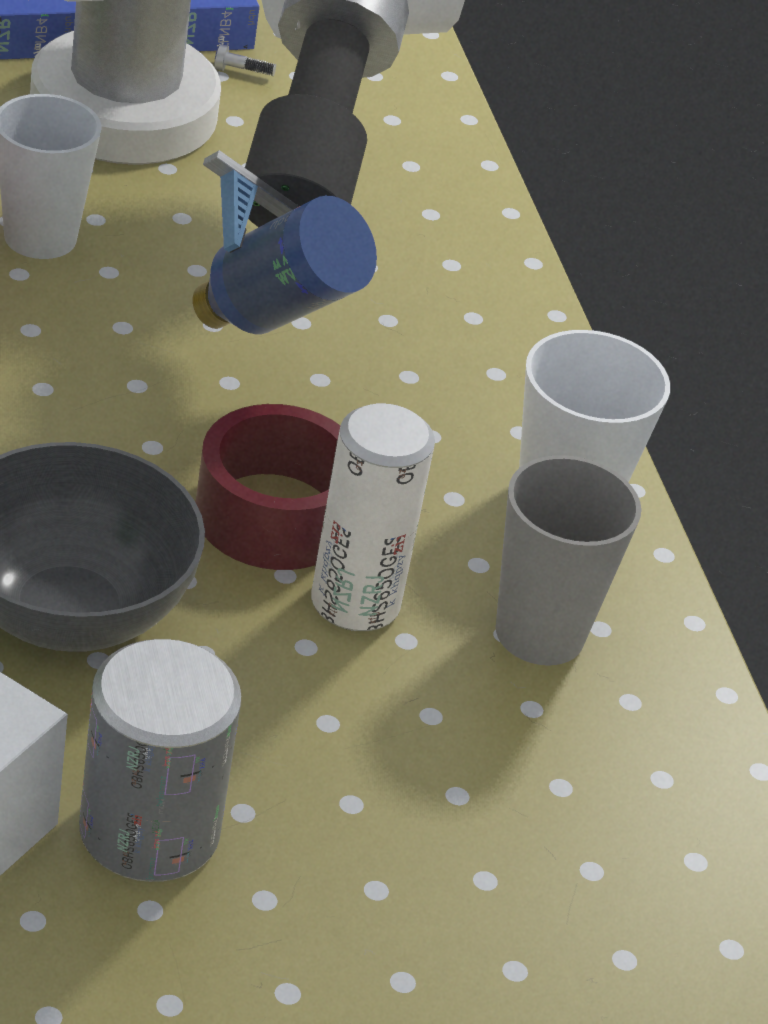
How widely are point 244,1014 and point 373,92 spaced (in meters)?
0.864

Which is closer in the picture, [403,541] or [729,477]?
[403,541]

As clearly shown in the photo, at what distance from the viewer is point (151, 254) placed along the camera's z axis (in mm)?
1702

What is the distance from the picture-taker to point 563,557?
54.76 inches

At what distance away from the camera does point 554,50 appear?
11.408ft

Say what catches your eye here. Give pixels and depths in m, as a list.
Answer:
- bolt (241, 62): 1.877 m
- cup (556, 569): 1.399 m

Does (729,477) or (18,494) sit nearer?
(18,494)

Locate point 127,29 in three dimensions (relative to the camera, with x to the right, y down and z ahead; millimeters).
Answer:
(-177, -332, 1733)

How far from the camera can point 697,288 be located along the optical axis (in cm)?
310.1

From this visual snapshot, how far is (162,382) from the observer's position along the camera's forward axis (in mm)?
1602

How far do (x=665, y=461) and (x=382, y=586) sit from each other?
1.445 m

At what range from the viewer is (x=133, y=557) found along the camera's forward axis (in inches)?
57.43

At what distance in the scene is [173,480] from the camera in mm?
1440

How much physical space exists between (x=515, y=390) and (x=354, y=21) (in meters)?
0.259

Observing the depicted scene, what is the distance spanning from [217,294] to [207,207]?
24.6 cm

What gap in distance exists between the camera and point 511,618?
144.6cm

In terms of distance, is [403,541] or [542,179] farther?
[542,179]

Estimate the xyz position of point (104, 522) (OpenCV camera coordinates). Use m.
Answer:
(-0.163, 0.006, 1.466)
